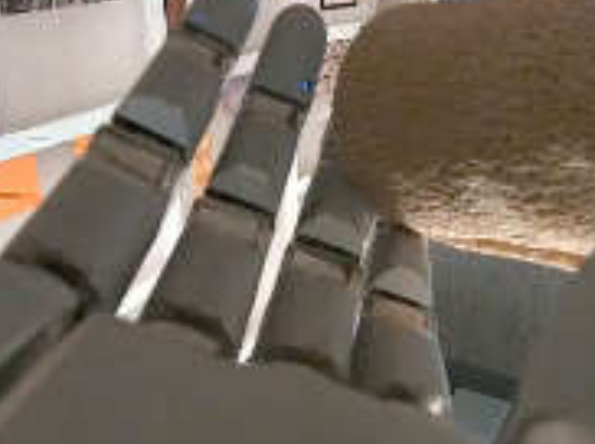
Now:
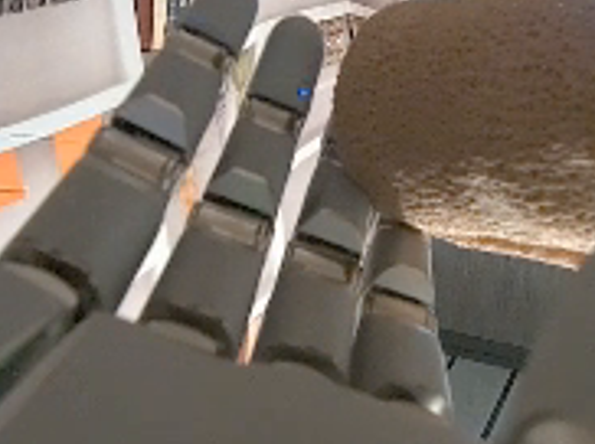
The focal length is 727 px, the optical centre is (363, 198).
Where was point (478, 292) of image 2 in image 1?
[480, 321]
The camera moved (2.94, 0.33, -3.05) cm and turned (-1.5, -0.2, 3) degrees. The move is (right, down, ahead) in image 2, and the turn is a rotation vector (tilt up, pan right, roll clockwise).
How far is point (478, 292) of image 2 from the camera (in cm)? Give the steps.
In image 1: (480, 321)
Lens distortion: small, but non-square pixels can throw off triangulation
Estimated depth ~ 206.4 cm
